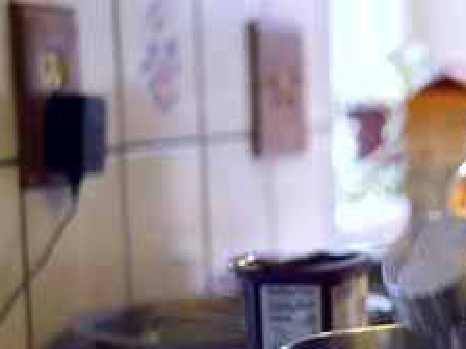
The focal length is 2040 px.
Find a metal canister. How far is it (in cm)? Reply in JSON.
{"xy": [298, 302], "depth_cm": 157.0}
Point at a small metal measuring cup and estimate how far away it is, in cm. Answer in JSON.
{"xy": [448, 273], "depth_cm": 137.9}
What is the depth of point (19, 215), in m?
1.70
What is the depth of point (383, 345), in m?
1.43
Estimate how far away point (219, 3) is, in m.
2.01
